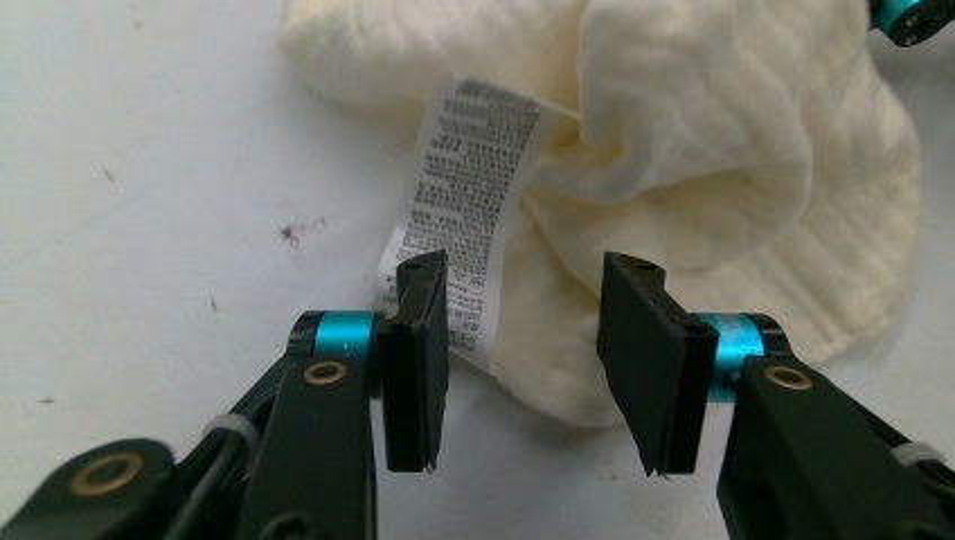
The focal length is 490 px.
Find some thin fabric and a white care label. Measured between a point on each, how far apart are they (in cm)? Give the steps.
Thin fabric: at (679, 199), depth ~ 12.3 cm
White care label: at (485, 127), depth ~ 10.8 cm
Offset in the image plane ~ 5.1 cm
Depth offset = 12.3 - 10.8 = 1.5 cm
Distance = sqrt(offset in the image plane**2 + depth offset**2) = sqrt(5.1**2 + 1.5**2) = 5.3 cm
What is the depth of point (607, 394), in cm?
12.1
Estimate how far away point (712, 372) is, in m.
0.071
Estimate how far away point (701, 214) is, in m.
0.125
